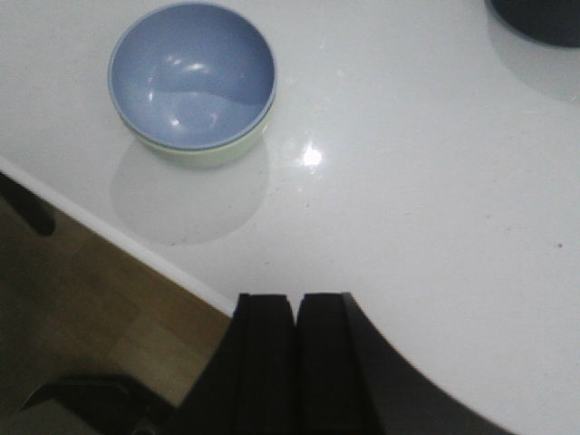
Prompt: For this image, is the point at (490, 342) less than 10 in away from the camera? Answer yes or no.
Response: No.

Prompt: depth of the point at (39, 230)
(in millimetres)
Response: Approx. 1189 mm.

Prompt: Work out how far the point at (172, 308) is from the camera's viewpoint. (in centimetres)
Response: Approx. 116.5 cm.

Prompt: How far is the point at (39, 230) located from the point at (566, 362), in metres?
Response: Approx. 1.214 m.

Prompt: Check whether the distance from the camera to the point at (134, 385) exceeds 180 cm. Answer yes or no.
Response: No.

